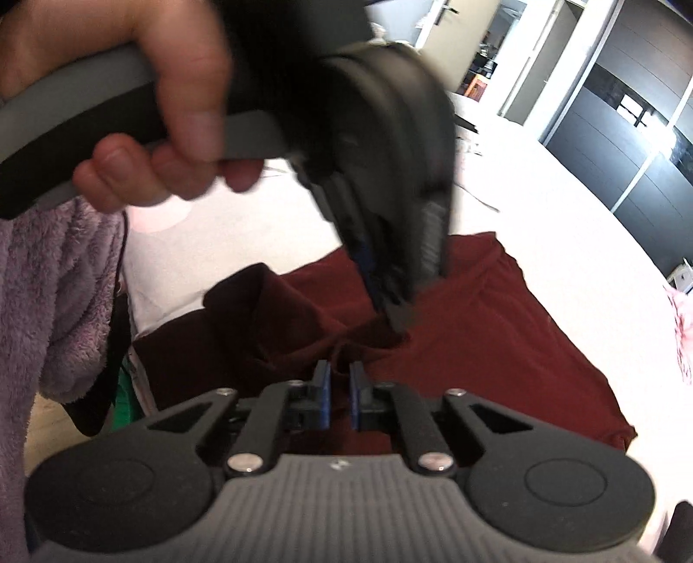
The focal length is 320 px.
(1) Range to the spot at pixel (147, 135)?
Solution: 0.075 m
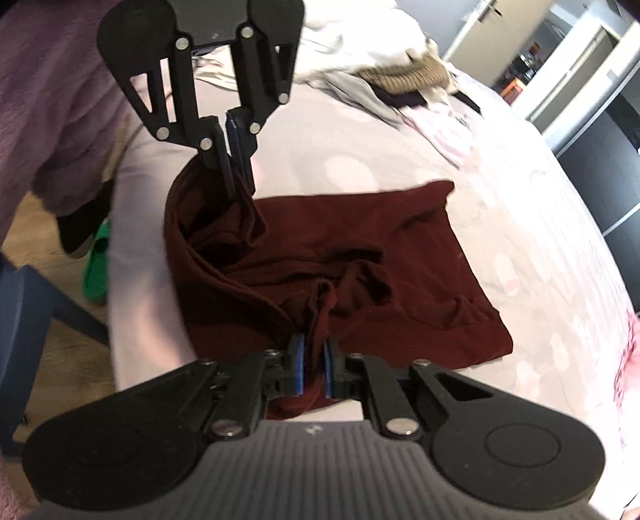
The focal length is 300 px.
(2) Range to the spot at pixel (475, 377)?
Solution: 0.287 m
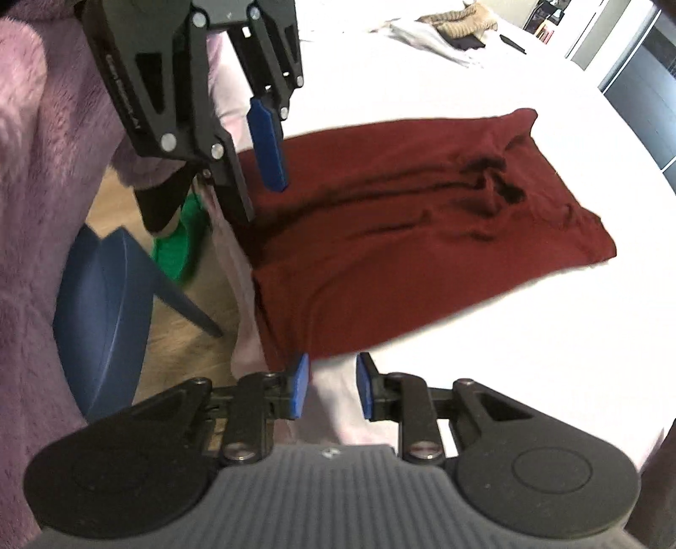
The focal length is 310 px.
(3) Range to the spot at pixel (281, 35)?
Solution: 0.138 m
